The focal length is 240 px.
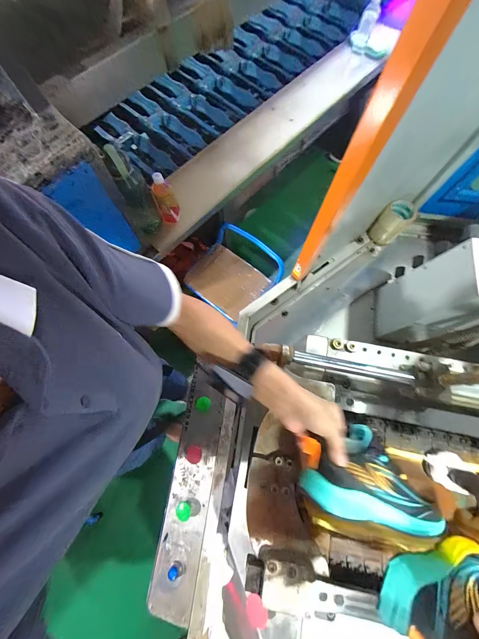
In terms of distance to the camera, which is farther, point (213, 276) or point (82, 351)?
point (213, 276)

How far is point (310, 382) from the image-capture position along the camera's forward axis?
44.2cm

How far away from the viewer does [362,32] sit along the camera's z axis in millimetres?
1054

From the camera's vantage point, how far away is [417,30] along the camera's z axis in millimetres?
240

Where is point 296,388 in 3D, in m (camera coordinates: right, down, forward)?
(0.082, 0.100, 0.342)

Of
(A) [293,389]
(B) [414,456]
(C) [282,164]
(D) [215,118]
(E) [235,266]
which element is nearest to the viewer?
(A) [293,389]

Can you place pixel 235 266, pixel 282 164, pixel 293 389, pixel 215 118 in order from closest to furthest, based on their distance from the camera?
pixel 293 389, pixel 235 266, pixel 215 118, pixel 282 164

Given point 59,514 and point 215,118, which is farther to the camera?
point 215,118

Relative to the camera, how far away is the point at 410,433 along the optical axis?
0.459 meters

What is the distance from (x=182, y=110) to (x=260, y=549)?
1702 millimetres

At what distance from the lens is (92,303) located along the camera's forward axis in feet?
0.734

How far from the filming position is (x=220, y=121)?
128.6cm

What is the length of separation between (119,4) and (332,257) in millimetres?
1055

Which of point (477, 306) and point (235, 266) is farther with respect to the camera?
point (235, 266)

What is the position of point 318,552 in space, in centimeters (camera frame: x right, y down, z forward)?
(13.0, 38.3, 38.4)

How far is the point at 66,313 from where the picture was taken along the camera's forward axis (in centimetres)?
20.0

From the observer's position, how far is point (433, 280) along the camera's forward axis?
1.839 feet

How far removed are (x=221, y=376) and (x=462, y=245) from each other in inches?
22.38

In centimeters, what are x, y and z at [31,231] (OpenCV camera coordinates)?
(-15.4, -6.5, 17.5)

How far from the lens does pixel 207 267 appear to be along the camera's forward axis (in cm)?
114.1

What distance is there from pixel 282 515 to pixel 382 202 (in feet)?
2.998

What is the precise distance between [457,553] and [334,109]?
1873mm

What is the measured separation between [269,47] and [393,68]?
1.541 m
